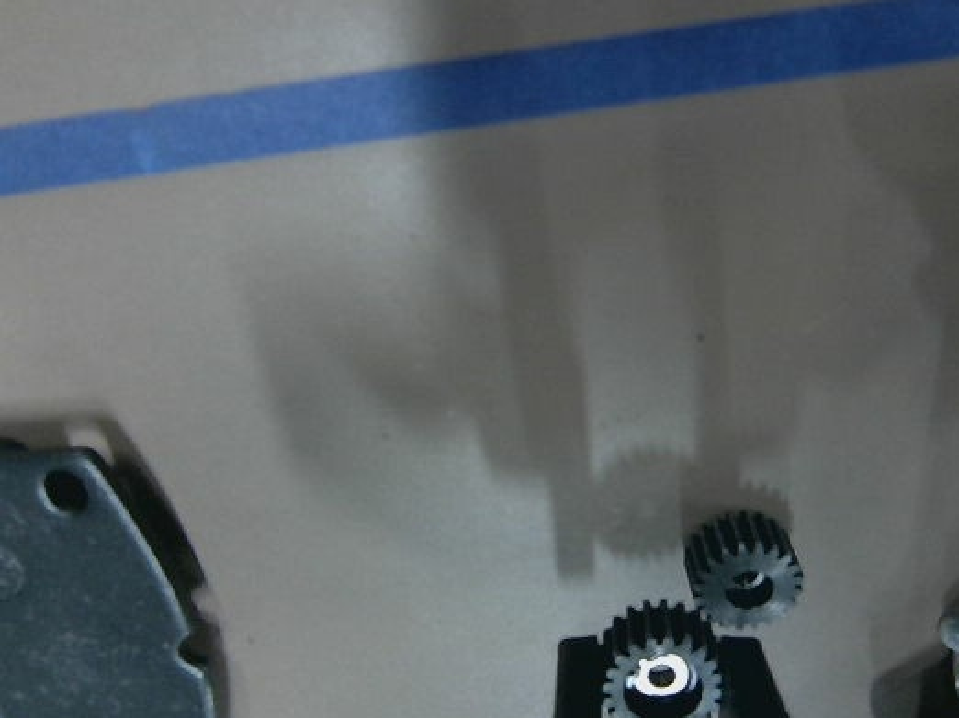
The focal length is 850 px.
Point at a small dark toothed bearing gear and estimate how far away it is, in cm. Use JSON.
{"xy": [744, 573], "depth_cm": 16.4}
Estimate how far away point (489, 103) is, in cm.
12.9
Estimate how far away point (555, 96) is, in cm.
12.9
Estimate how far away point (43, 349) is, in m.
0.141
